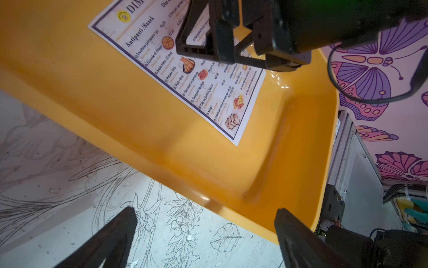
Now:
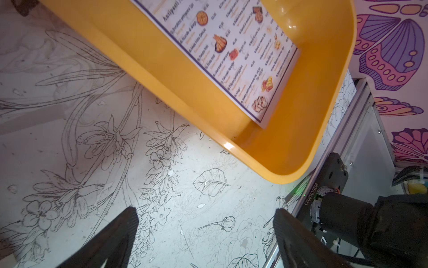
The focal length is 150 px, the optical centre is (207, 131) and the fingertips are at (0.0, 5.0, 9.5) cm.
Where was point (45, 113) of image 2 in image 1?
[77, 205]
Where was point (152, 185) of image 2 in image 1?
[174, 253]
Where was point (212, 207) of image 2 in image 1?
[228, 263]
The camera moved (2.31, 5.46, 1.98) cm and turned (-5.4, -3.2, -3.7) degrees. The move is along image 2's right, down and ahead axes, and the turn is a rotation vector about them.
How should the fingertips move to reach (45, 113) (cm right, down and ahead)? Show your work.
Same point in image 1: (77, 205)
Lens distortion: small, but non-square pixels can throw off triangulation
Depth ~ 12.3 cm
Right of the camera = (x - centre x) * depth / focal length = (45 - 207) * 12.3 / 150 = -13.3 cm
Down from the camera = (y - centre y) * depth / focal length = (113 - 131) * 12.3 / 150 = -1.5 cm
Offset = (right, down, depth) - fingertips = (-13.3, -1.5, 12.3) - (0.0, 5.0, 9.5) = (-13.3, -6.5, 2.8) cm
Is that point where the fingertips would close? no
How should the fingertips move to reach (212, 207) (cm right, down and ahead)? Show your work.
Same point in image 1: (228, 263)
Lens distortion: small, but non-square pixels can throw off triangulation
Depth ~ 18.7 cm
Right of the camera ~ 0.7 cm
Down from the camera ~ 8.9 cm
Offset = (right, down, depth) - fingertips = (0.7, 8.9, 18.7) - (0.0, 5.0, 9.5) = (0.7, 3.9, 9.2) cm
Is that point where the fingertips would close? no
